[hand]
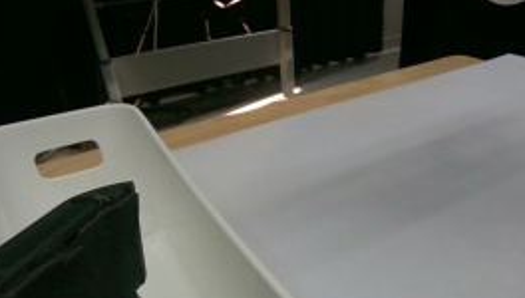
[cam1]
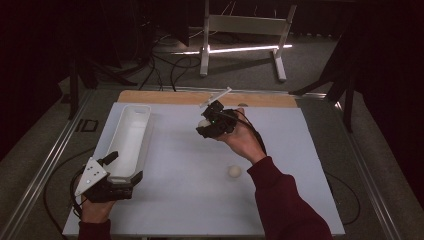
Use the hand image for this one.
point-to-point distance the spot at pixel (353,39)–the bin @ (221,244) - 275.7 cm
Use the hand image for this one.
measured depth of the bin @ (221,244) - 18.5 cm
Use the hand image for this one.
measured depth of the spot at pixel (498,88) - 55.5 cm
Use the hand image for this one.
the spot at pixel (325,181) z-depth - 38.3 cm
